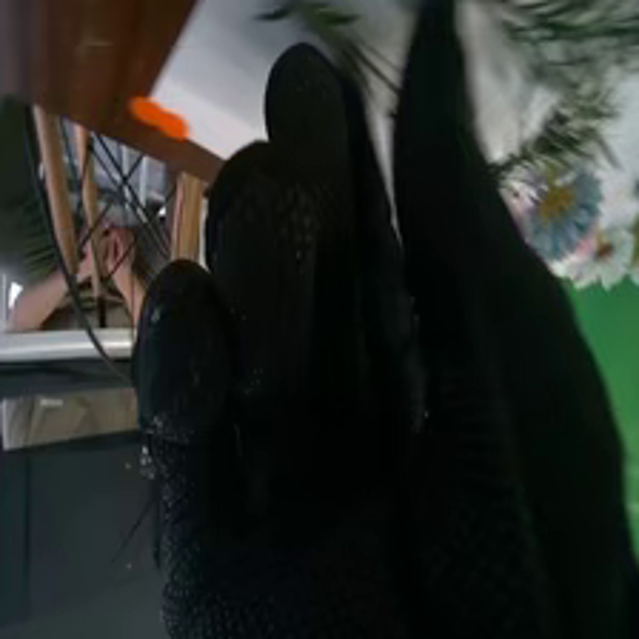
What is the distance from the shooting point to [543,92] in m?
0.120

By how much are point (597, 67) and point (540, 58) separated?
2.5 cm

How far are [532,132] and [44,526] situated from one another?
0.731 meters

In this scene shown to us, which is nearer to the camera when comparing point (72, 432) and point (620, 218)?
point (620, 218)

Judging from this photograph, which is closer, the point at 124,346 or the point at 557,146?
the point at 557,146

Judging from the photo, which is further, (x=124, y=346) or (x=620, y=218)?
(x=124, y=346)

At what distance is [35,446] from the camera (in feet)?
1.792

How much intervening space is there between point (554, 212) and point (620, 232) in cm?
9.0

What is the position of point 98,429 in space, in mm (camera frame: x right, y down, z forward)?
(-414, 117, 591)

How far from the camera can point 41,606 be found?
52.8 cm

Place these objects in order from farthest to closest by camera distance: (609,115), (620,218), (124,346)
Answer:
(124,346), (620,218), (609,115)

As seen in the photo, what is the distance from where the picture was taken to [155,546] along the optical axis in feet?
1.993

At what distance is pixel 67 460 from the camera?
22.18 inches

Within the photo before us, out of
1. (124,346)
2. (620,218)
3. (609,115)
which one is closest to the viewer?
(609,115)

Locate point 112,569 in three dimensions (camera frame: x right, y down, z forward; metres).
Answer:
(-0.378, 0.255, 0.575)

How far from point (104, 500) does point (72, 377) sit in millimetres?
136

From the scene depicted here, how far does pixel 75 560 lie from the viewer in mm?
553

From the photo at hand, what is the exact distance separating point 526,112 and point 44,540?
2.406 feet

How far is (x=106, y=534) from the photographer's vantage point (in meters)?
0.577

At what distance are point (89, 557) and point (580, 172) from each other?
0.729m

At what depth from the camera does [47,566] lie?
53.6 centimetres

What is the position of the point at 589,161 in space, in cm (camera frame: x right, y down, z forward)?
(13.6, -4.5, 16.3)

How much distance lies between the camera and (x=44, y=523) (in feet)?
1.772
